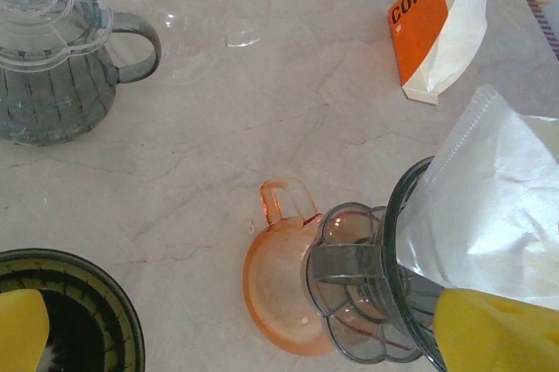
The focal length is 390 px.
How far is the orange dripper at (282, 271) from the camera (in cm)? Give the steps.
Actual span ≈ 13.6 cm
Edges: (275, 180), (290, 352)
Apparent span = √((290 - 275)² + (352 - 180)²) = 173 px
Distance = focal length × actual span / apparent span = 390 × 13.6 / 173 = 30.7 cm
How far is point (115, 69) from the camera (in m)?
0.297
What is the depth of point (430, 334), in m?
0.154
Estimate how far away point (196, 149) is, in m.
0.325
